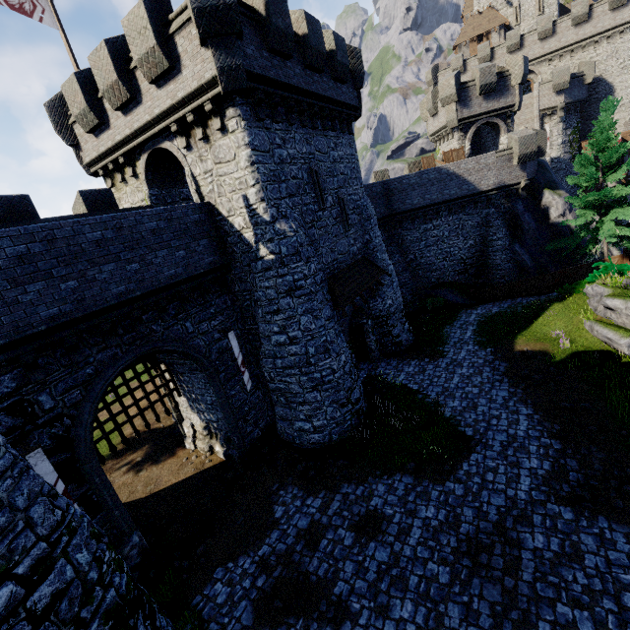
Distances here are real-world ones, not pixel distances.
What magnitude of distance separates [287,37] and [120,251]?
979 centimetres

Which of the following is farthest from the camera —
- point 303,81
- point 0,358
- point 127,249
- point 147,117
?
point 303,81

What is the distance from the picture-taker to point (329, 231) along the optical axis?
15453 millimetres

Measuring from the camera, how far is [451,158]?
27.1m

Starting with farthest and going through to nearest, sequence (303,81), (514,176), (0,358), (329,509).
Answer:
(514,176)
(303,81)
(329,509)
(0,358)

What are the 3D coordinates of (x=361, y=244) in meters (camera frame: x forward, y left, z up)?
(18.58, -2.76, 4.15)

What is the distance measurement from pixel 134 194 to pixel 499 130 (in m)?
29.3

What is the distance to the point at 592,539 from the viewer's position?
7984 millimetres

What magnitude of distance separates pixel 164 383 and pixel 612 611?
15718 mm

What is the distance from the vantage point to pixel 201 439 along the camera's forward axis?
1580 centimetres

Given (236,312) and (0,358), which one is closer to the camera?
(0,358)

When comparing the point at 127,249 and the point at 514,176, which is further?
the point at 514,176

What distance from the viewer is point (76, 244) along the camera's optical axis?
898cm

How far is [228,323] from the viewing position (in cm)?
1417

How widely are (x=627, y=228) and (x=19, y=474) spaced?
1125 inches

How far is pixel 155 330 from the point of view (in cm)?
1131

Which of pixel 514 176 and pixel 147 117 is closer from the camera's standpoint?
pixel 147 117

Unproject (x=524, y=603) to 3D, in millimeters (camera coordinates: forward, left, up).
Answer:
(7102, -4716, -6513)

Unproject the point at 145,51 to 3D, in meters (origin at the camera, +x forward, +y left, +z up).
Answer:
(10.55, 5.69, 8.82)

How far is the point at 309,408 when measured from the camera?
1359cm

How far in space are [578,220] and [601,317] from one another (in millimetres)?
7670

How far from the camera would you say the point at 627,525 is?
8.10 m

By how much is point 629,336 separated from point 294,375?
47.2ft
